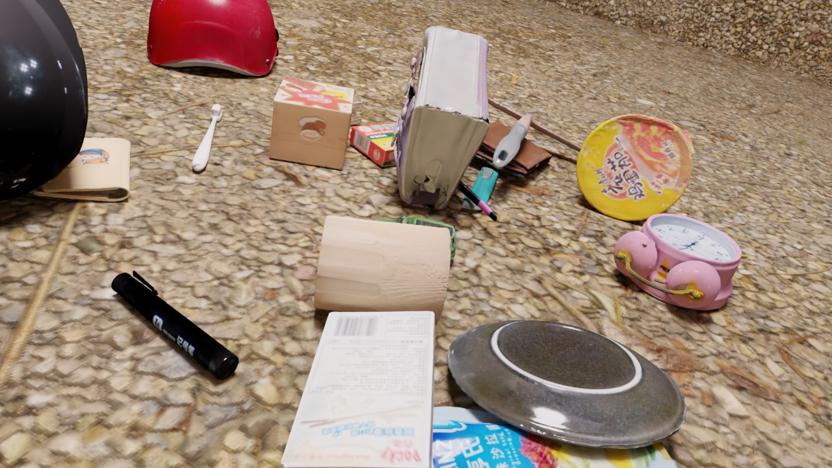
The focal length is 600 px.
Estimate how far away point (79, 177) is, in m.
0.597
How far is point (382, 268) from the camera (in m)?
0.481
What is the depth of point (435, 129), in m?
0.668
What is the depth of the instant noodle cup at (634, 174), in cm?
80.0
